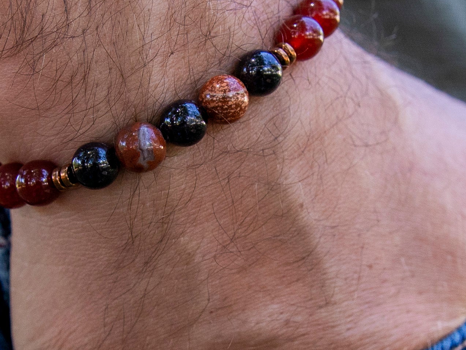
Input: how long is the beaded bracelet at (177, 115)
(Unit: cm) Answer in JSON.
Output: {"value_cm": 7.2}
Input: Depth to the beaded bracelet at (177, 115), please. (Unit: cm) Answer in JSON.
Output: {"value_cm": 21.4}
